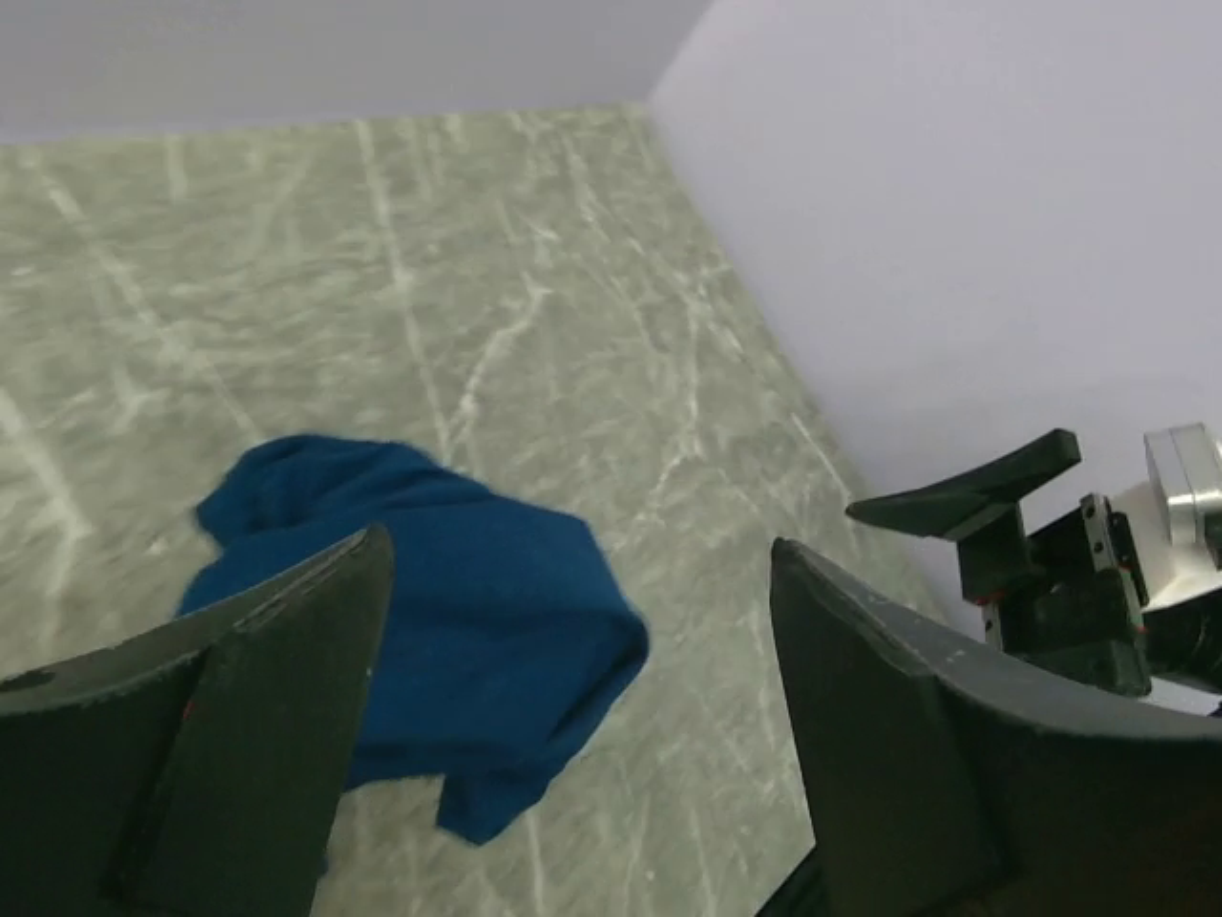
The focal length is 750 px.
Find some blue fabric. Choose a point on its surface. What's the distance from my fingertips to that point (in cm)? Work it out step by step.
Where the fingertips would meet: pixel (578, 552), depth ≈ 14.9 cm
Blue fabric: pixel (516, 640), depth ≈ 43.2 cm
Ahead = object depth - fingertip depth = 43.2 - 14.9 = 28.3 cm
Right of the fingertips ≈ -4.7 cm
Down from the fingertips ≈ 8.5 cm
Distance = sqrt(ahead^2 + right^2 + down^2) = sqrt(28.3^2 + (-4.7)^2 + 8.5^2) = 29.9 cm
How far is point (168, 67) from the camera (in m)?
0.502
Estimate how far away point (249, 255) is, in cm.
53.6
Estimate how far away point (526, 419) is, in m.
0.600
